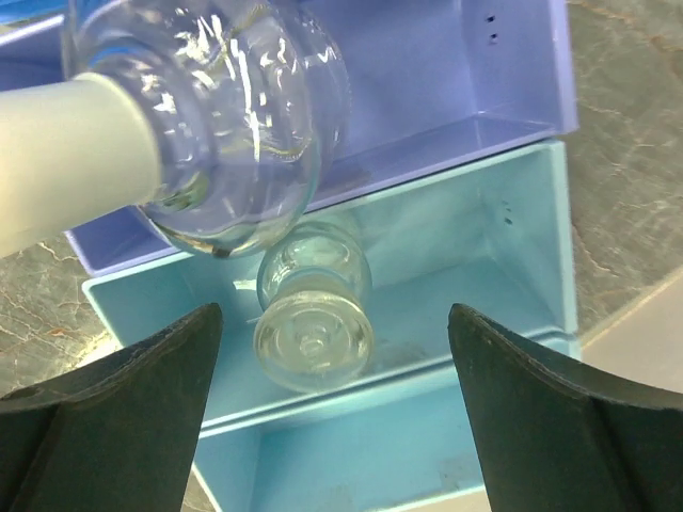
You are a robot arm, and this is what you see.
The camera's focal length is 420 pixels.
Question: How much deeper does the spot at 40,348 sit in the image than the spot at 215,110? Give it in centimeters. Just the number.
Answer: 14.5

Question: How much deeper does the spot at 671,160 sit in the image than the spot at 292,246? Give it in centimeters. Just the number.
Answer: 5.5

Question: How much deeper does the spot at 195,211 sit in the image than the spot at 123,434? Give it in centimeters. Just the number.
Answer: 2.3

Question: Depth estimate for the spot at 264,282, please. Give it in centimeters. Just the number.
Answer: 16.3

